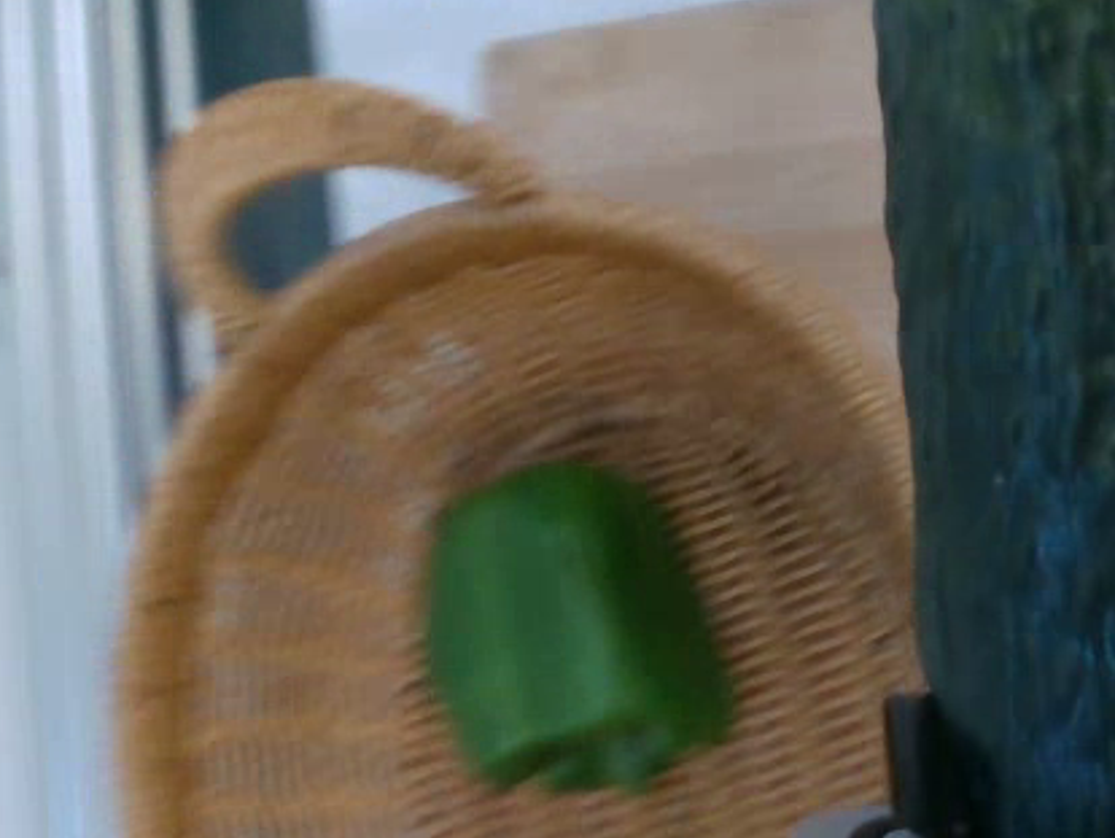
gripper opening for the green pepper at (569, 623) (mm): 72
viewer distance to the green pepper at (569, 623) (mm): 395
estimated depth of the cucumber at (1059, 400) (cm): 15
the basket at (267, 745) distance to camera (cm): 49
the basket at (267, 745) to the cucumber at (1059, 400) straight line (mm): 389
